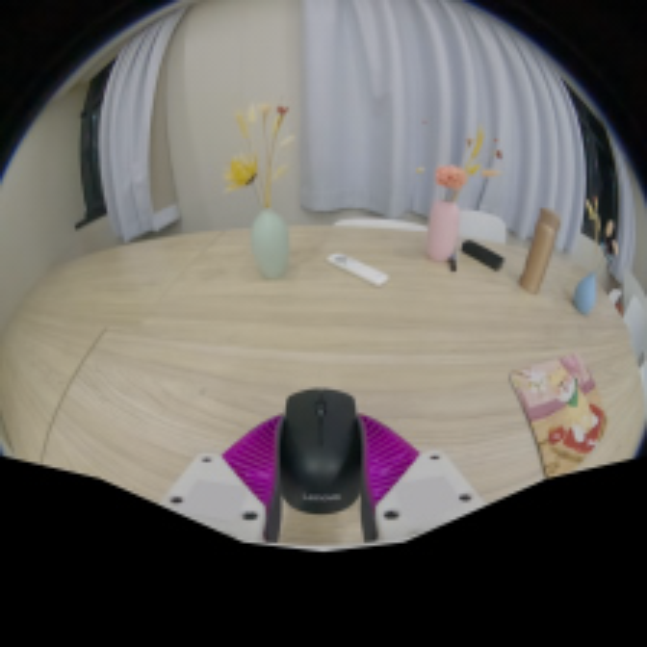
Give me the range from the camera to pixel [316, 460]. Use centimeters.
The depth is 10.8 cm.
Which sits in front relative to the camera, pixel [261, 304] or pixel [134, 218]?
Pixel [261, 304], by the look of it.
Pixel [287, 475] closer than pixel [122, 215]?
Yes
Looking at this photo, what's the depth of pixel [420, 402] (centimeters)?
The depth is 27.8 cm.
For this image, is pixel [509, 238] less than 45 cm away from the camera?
No
